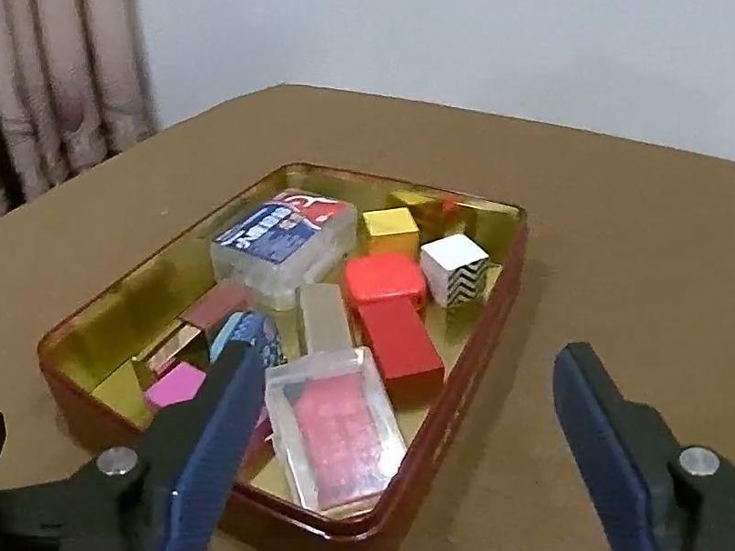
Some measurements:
Operator: Suppose the black-and-white cube located at (457, 269) stays put and the red insert located at (337, 425) is blown away from it. Would the red insert located at (337, 425) drift to the right in the photo?
Robot: no
Operator: In a horizontally flipped copy of this image, which side of the red insert located at (337, 425) would the black-and-white cube located at (457, 269) be on, right or left?
Robot: left
